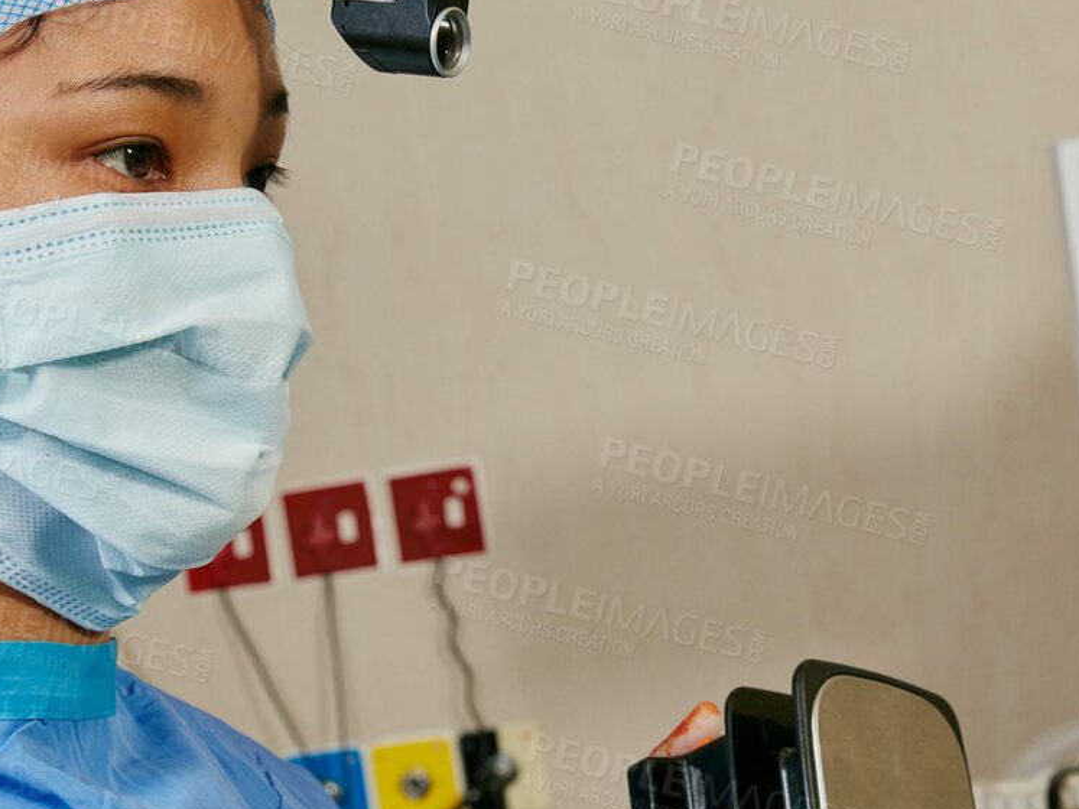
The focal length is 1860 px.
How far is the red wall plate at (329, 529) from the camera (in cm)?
239.5
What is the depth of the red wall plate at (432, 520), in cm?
237.3
